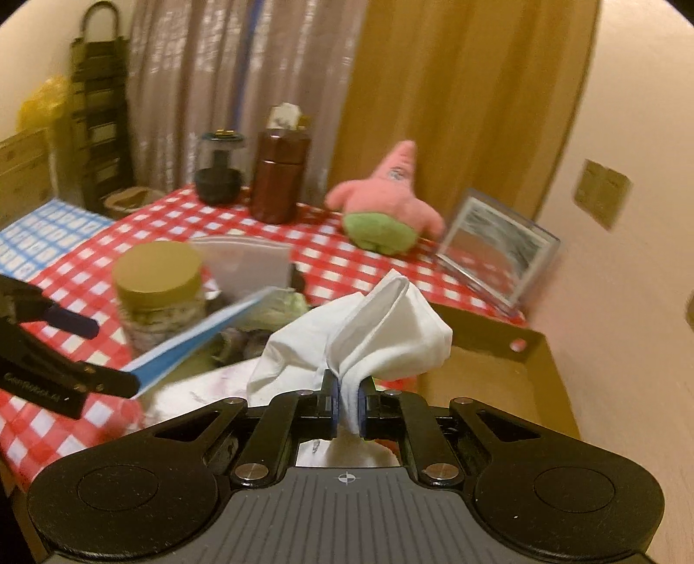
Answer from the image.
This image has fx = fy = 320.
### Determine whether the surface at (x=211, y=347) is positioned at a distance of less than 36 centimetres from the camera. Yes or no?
Yes

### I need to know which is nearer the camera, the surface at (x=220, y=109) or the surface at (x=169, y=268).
The surface at (x=169, y=268)

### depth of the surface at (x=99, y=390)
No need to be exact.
15 centimetres

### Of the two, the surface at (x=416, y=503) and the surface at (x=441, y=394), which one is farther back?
The surface at (x=441, y=394)

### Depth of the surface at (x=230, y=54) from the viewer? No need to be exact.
127 centimetres

